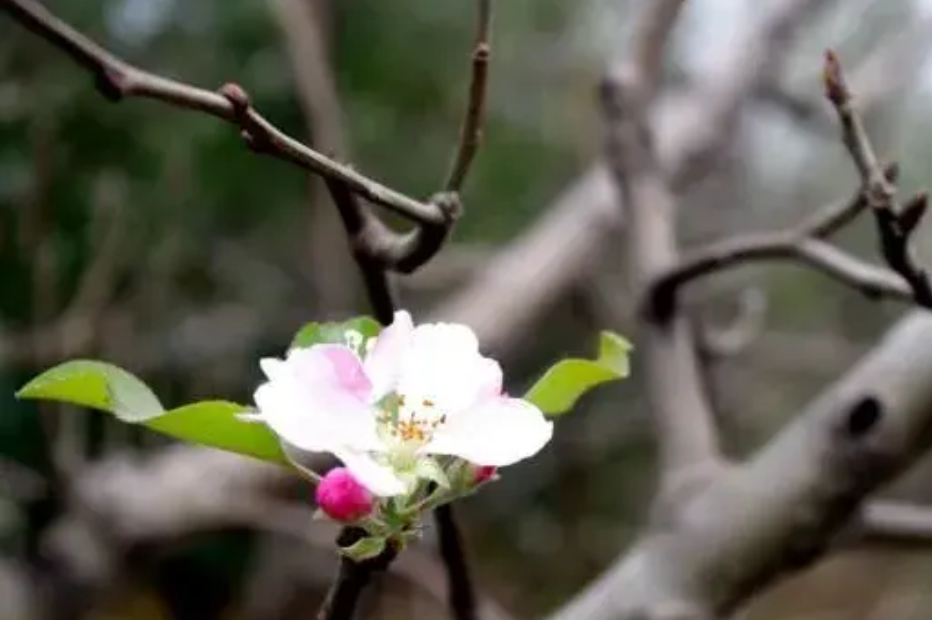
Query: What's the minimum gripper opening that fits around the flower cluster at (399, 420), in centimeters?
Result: Just about 4.3 cm.
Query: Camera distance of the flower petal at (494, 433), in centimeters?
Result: About 27.6 cm from the camera.
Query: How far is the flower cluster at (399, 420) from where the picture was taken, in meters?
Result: Depth: 0.280 m.
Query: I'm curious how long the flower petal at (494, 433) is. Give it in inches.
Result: About 0.7 in, I think.
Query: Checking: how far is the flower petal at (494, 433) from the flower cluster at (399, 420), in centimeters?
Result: I get 1.4 cm.
